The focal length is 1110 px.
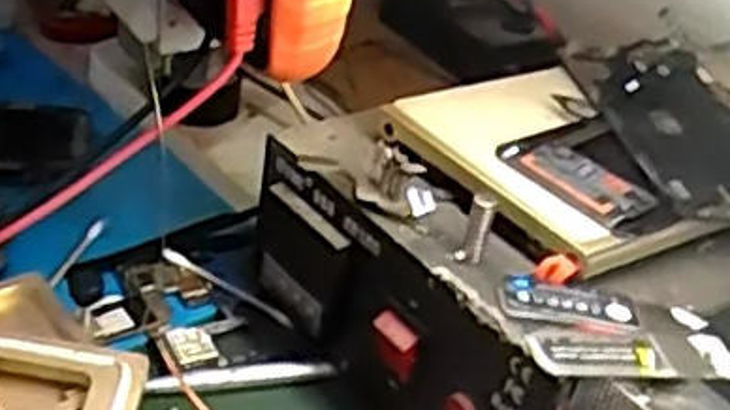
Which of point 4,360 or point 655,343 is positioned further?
point 4,360

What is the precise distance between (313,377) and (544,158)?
0.130 metres

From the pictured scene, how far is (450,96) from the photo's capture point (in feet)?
1.539

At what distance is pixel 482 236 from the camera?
39.8 cm

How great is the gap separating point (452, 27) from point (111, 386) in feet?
1.243

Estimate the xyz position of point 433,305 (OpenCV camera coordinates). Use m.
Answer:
(0.023, 0.035, 0.399)

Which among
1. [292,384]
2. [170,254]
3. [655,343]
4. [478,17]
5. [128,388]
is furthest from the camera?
[478,17]

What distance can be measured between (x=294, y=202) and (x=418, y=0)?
311 millimetres

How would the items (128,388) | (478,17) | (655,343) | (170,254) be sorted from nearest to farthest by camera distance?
(655,343), (128,388), (170,254), (478,17)

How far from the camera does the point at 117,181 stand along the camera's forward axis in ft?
1.698

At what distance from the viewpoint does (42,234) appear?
0.497m

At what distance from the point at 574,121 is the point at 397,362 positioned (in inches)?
4.86

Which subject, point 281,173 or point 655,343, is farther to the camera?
point 281,173

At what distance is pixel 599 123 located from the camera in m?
0.450

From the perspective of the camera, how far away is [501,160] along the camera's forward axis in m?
0.423

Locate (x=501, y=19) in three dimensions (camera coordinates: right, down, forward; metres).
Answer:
(0.080, -0.111, 0.672)

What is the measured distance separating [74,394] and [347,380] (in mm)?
113

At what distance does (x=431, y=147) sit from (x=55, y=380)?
0.565 ft

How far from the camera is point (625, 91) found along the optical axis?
1.546 feet

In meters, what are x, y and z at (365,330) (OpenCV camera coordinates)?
(0.000, 0.048, 0.432)

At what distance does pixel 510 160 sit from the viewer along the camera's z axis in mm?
422

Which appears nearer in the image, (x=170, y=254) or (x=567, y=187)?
(x=567, y=187)

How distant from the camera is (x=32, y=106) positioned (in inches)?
23.54
